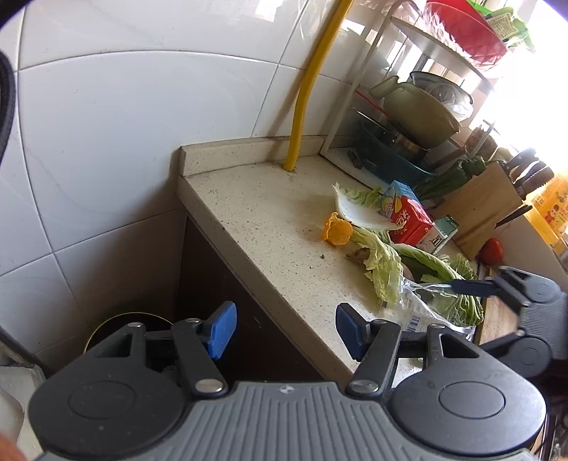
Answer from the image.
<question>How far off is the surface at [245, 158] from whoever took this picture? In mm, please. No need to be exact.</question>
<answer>401</answer>
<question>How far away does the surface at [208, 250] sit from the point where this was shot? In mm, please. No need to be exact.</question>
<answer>386</answer>
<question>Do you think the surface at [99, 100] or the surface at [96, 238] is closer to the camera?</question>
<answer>surface at [99, 100]</answer>
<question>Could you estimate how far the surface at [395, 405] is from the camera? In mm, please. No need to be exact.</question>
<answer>51</answer>
